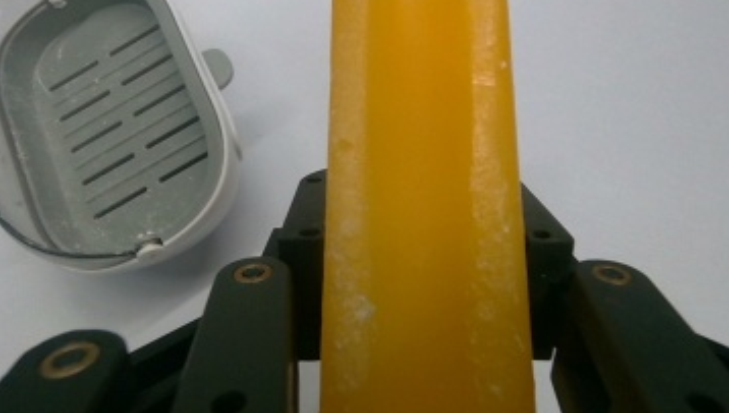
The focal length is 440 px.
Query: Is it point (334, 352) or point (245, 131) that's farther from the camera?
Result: point (245, 131)
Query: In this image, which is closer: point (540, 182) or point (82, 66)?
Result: point (82, 66)
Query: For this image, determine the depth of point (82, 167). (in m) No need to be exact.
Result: 0.19 m
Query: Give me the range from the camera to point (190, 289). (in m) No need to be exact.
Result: 0.20 m
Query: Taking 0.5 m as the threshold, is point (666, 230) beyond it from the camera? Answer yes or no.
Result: no
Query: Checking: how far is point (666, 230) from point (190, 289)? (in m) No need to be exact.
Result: 0.24 m
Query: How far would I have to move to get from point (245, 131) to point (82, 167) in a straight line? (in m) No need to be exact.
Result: 0.07 m
